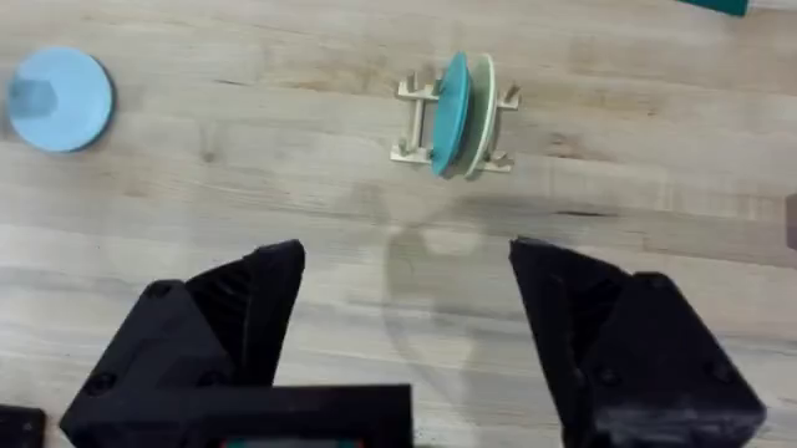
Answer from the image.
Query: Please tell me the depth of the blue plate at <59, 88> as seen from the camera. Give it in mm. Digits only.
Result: 499
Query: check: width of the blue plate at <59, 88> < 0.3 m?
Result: yes
